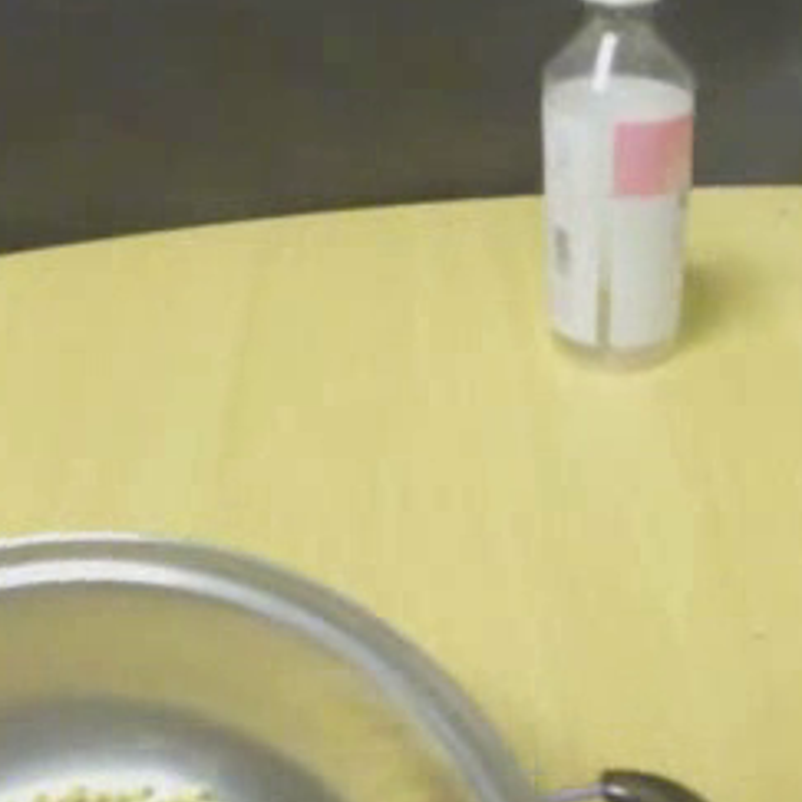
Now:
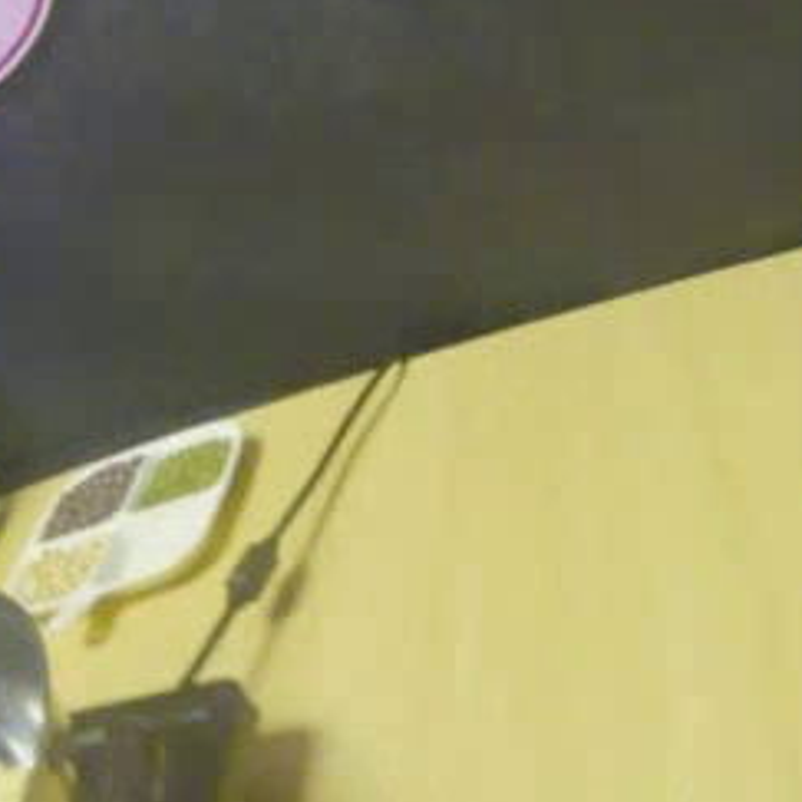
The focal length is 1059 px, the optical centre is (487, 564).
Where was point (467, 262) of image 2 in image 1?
[59, 170]
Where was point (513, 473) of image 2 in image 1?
[31, 400]
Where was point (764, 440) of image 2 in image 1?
[283, 403]
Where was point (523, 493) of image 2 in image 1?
[33, 423]
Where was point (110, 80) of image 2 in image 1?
out of view
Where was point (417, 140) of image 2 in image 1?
[36, 38]
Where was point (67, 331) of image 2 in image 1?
out of view
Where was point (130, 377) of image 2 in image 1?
out of view
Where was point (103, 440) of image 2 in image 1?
out of view
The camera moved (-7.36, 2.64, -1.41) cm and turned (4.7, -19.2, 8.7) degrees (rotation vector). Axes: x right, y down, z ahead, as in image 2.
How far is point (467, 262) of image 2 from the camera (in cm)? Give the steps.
In image 1: (59, 170)
Lens distortion: too large to triangulate
Estimated depth: about 63.2 cm
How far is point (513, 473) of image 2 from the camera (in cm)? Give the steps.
In image 1: (31, 400)
Lens distortion: too large to triangulate
Estimated depth: about 54.5 cm
